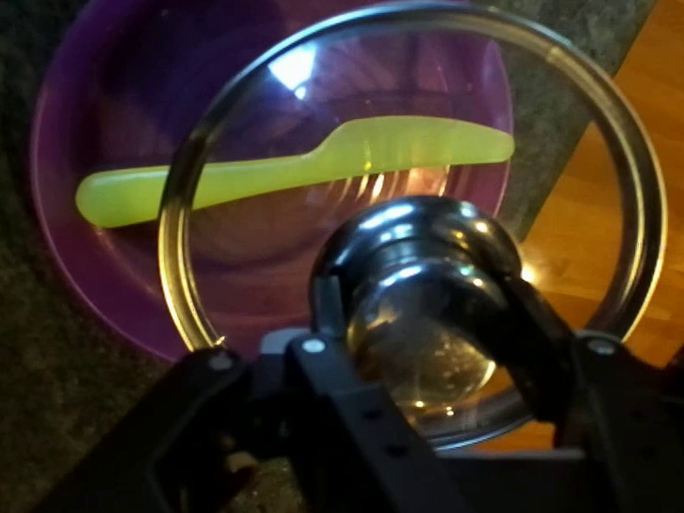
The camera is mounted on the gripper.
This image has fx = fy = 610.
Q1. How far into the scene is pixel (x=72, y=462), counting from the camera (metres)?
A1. 0.289

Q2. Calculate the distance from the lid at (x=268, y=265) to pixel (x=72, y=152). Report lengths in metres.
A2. 0.091

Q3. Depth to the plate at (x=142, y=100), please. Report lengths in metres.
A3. 0.216

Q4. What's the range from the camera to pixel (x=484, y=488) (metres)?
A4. 0.091

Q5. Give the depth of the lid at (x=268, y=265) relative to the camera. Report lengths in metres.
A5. 0.261

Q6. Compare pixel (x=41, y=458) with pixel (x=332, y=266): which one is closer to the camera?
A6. pixel (x=332, y=266)

